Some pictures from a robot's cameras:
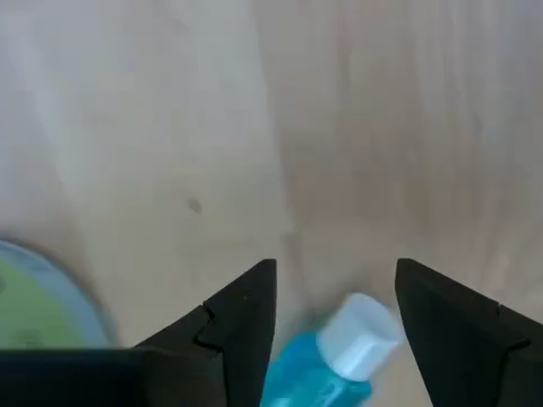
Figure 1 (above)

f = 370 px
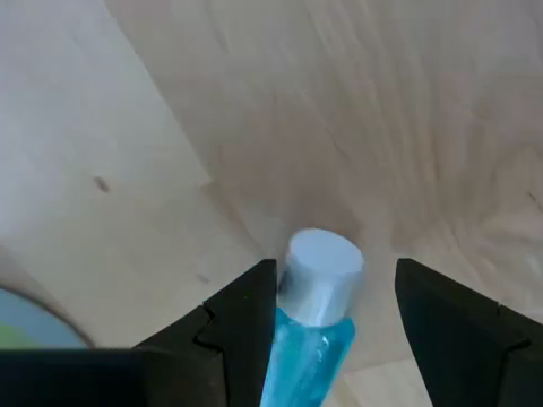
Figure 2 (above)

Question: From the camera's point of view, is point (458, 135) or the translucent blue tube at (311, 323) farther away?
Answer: The translucent blue tube at (311, 323)

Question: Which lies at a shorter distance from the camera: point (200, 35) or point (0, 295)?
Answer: Point (200, 35)

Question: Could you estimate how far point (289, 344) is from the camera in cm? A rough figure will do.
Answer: Roughly 12 cm

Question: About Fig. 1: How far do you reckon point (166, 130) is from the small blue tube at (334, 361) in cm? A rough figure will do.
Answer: Roughly 10 cm

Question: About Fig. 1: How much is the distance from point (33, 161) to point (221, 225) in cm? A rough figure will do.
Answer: Roughly 8 cm

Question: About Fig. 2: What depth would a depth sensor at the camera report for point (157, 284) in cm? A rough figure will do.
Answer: Roughly 14 cm

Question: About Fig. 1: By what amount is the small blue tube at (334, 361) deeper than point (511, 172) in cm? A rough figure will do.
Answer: Roughly 2 cm

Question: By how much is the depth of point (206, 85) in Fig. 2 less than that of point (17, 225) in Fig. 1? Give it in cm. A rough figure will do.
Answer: 6 cm

